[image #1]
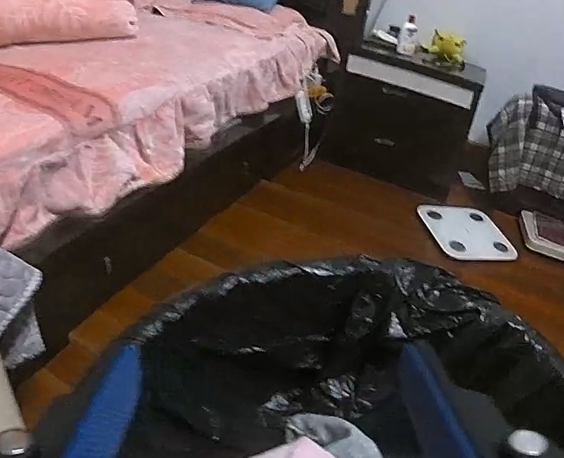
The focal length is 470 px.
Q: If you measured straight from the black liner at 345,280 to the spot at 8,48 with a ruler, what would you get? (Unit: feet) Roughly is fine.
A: 4 ft
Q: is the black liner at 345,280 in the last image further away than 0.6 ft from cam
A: yes
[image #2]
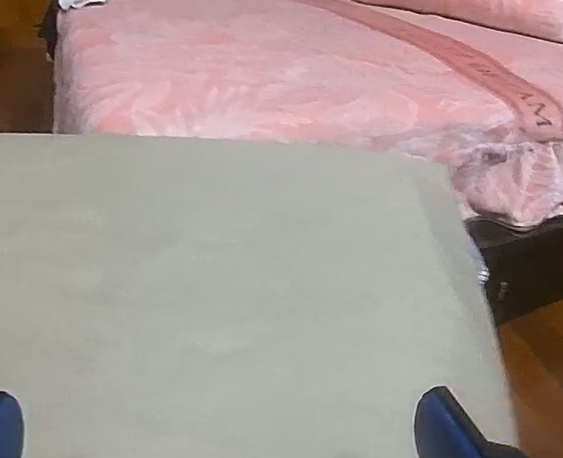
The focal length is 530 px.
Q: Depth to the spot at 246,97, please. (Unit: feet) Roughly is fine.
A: 2 ft
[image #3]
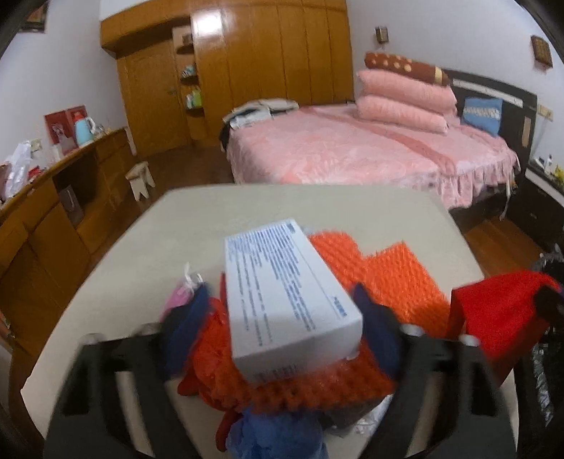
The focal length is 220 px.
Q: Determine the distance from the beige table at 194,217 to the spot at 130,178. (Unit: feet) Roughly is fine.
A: 6 ft
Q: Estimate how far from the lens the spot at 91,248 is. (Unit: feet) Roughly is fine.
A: 3 ft
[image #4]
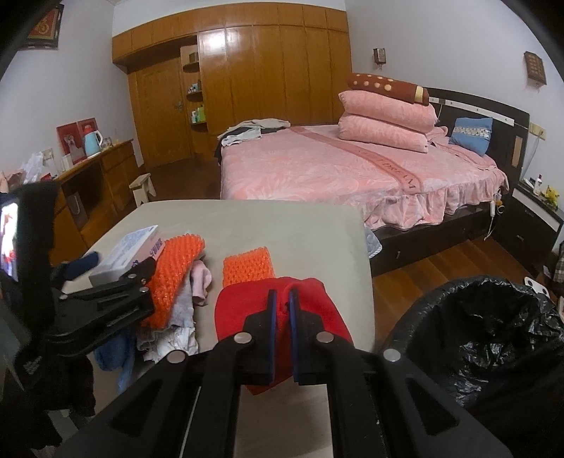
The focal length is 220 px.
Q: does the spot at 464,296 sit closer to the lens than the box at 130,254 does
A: no
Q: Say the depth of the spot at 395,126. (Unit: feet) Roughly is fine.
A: 3 ft
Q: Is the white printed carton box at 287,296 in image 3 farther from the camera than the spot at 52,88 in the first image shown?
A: no
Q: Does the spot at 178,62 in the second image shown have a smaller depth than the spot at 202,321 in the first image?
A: no
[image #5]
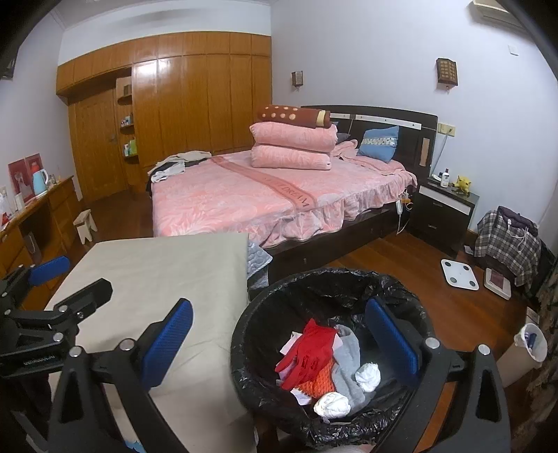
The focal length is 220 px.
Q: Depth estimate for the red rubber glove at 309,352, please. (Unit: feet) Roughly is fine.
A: 1 ft
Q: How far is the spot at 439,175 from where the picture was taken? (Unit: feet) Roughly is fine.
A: 5 ft
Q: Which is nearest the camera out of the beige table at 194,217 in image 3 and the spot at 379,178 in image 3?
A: the beige table at 194,217 in image 3
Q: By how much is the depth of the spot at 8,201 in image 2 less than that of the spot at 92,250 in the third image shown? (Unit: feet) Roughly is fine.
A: 2 ft
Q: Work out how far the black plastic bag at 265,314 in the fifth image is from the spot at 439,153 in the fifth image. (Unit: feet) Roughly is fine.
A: 6 ft
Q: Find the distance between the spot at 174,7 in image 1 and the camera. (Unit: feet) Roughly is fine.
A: 6 ft
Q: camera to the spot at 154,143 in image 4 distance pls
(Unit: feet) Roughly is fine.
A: 10 ft
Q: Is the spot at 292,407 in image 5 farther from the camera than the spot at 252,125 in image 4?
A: no
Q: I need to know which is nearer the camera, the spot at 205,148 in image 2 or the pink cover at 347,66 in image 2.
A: the spot at 205,148 in image 2
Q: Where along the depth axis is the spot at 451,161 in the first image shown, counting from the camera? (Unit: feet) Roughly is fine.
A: 5 ft
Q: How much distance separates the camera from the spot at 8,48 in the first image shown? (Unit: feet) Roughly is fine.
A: 4 ft
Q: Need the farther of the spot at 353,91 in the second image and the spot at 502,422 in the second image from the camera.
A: the spot at 353,91 in the second image
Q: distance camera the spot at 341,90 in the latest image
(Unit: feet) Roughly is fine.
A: 7 ft
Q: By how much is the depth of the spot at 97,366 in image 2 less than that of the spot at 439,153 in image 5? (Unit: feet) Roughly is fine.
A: 4 ft
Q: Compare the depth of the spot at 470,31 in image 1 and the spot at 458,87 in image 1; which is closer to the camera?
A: the spot at 458,87 in image 1
